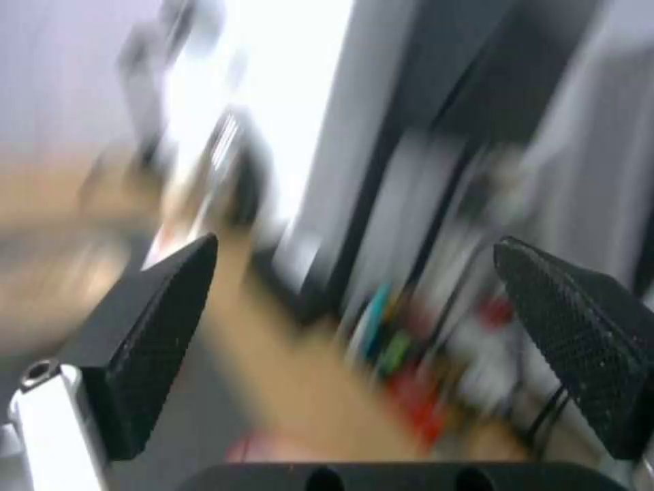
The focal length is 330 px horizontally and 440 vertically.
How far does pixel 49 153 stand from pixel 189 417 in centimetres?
111.3

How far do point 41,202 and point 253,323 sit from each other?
1.961 ft

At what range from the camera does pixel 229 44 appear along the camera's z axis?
95.8 centimetres

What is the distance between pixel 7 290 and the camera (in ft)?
1.832

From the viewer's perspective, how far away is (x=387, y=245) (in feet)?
3.539

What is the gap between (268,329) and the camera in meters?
0.833

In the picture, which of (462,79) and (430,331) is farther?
(430,331)

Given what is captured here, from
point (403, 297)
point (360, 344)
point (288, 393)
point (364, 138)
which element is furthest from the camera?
point (403, 297)

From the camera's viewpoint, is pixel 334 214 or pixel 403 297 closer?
pixel 334 214

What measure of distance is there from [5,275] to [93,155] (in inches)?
30.12

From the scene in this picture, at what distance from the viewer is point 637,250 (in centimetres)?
120.9

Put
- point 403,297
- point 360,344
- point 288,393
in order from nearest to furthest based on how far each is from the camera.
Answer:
point 288,393 → point 360,344 → point 403,297

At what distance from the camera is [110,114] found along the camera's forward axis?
49.63 inches

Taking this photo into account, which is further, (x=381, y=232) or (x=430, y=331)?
(x=430, y=331)

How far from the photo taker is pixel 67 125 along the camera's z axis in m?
1.202

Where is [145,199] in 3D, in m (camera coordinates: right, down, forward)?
(-0.573, -0.103, 1.027)

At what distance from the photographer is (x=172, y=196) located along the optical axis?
36.90 inches

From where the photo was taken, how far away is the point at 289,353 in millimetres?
799

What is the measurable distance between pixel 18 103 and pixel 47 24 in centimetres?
22.9

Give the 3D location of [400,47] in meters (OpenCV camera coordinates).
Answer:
(0.190, -0.385, 0.860)

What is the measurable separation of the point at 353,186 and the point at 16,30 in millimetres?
1123

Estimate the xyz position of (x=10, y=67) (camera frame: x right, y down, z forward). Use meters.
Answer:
(-1.030, -0.426, 1.063)
